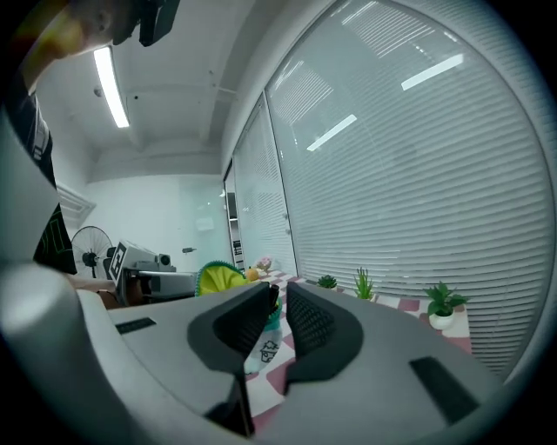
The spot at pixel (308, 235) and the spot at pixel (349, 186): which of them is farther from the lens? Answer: spot at pixel (308, 235)
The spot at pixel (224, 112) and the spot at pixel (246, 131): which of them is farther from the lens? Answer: spot at pixel (224, 112)
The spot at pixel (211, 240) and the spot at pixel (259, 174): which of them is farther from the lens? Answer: spot at pixel (211, 240)
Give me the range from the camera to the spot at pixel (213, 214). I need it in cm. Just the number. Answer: 230
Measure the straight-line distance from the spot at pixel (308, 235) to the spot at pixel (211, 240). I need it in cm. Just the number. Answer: 204
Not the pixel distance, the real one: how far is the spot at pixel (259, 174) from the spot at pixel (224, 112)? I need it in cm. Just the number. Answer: 200
